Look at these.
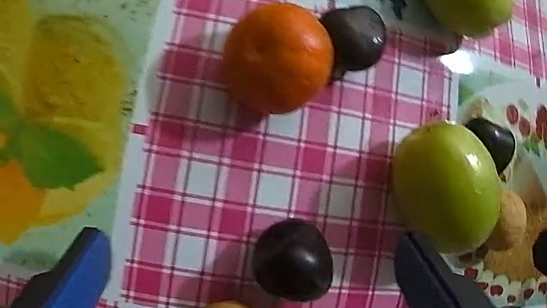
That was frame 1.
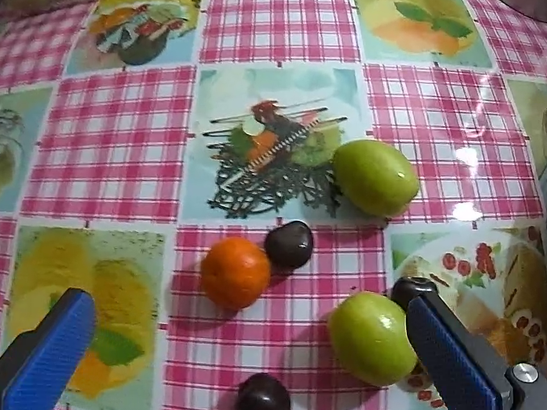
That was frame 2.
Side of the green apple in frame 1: right.
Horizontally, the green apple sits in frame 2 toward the right.
